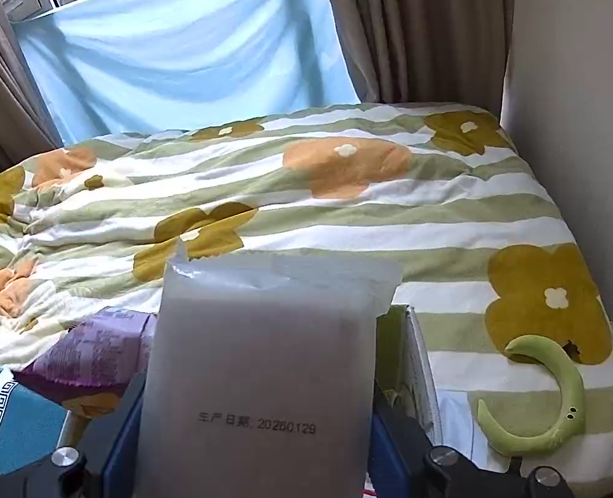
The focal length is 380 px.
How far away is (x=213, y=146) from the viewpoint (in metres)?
1.020

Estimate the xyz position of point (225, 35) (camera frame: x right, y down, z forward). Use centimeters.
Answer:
(-25.9, -76.9, 116.9)

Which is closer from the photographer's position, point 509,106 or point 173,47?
point 509,106

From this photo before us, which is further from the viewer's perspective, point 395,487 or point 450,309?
point 450,309

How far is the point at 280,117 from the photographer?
1.137 meters

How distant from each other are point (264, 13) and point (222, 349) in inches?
52.81

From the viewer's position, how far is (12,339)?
2.236ft

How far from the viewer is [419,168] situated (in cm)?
80.6

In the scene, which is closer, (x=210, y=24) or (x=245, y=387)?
(x=245, y=387)

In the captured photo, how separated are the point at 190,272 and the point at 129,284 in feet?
2.363

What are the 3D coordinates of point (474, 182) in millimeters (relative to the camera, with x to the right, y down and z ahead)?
(370, -151, 761)

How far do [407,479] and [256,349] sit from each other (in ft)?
0.147

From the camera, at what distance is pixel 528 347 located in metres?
0.488

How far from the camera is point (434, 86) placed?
3.822 feet

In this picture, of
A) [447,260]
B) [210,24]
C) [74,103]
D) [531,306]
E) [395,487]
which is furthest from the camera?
[74,103]

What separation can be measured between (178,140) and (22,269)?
2.074 feet

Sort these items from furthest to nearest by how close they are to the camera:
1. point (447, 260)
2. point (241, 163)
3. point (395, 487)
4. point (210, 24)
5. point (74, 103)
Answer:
point (74, 103), point (210, 24), point (241, 163), point (447, 260), point (395, 487)

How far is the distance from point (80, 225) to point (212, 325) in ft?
3.253

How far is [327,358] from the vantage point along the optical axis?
0.273 feet

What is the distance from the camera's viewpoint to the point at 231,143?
1005mm

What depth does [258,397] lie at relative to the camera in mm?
79

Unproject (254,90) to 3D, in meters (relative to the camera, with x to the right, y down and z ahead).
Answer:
(-0.176, -0.592, 1.311)

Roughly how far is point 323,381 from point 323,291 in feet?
0.071
